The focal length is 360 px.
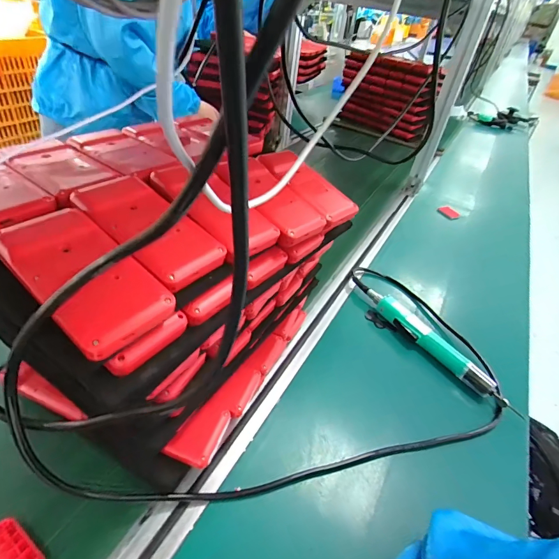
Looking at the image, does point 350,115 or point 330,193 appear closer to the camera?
point 330,193

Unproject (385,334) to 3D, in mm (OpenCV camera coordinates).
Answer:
(175, 90, 591)

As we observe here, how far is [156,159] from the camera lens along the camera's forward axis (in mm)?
359

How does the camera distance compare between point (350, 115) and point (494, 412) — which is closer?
point (494, 412)

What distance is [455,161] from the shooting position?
2.316 meters

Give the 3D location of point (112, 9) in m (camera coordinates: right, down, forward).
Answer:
(-0.164, -0.266, 0.352)

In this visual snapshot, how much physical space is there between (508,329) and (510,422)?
333 millimetres

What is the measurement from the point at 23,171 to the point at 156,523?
34.7 cm

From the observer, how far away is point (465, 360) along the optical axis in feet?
1.712

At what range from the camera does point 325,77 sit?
7.285 ft

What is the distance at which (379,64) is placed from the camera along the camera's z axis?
1.244 m

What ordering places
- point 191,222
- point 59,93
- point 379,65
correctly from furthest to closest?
point 379,65
point 59,93
point 191,222

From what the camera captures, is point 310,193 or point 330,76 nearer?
point 310,193

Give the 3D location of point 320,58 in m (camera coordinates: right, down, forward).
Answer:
(0.207, -1.112, 1.796)

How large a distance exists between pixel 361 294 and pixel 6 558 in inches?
21.69

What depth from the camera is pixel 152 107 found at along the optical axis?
101.2cm

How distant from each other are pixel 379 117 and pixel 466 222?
566mm

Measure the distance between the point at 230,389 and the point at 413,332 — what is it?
1.041 ft

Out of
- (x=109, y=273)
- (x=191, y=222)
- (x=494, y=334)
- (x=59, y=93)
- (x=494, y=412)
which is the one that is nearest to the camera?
(x=109, y=273)

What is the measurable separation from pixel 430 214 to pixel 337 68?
161.3cm

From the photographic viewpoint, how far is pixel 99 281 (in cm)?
23.1

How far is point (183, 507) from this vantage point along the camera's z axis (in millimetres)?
359

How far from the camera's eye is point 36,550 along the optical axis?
12.32 inches
